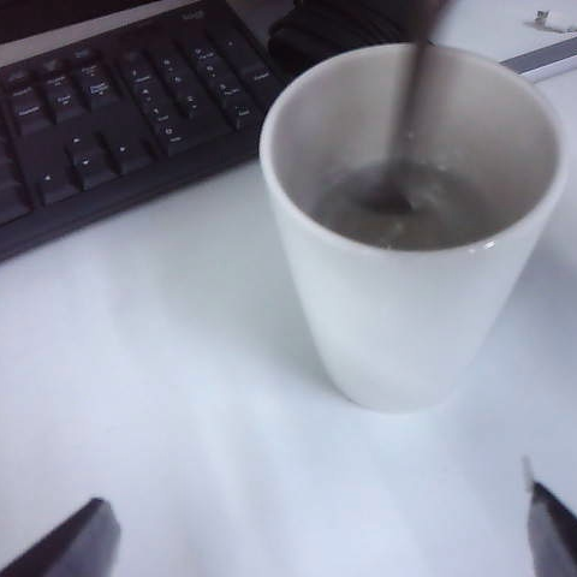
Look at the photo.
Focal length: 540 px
To get the spoon located at x=411, y=114 straight ahead of the gripper, up or down in its camera view?
up
Sideways adjustment for the spoon located at x=411, y=114, in m?
0.021 m to the right
If we only count the gripper's forward direction, how far is the spoon located at x=411, y=114 from the fingertips, in m?
approximately 0.115 m
